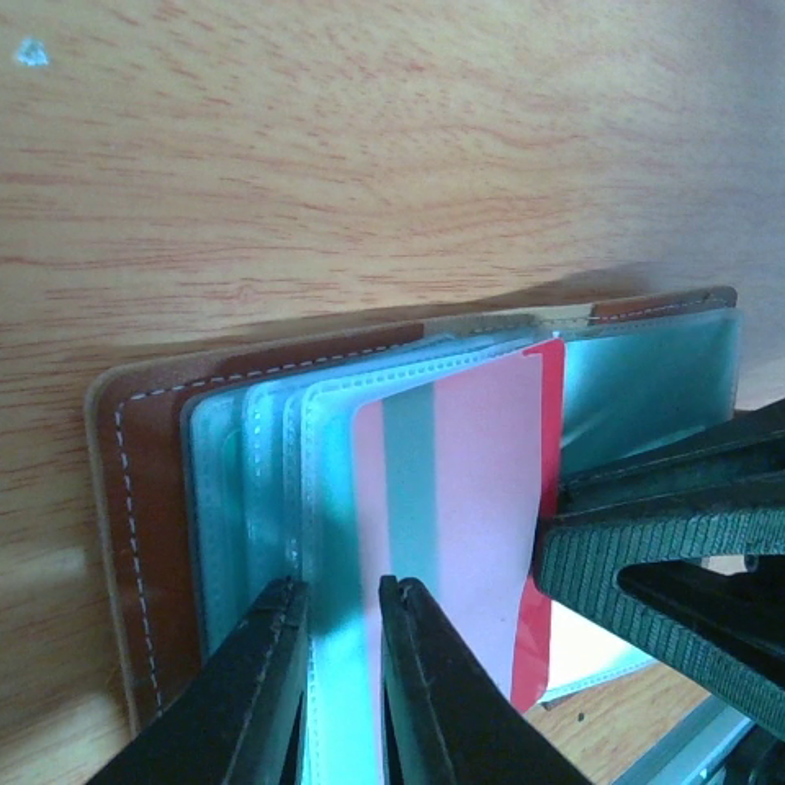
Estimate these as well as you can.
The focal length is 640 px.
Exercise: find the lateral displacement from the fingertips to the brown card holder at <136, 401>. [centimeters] left 2.7
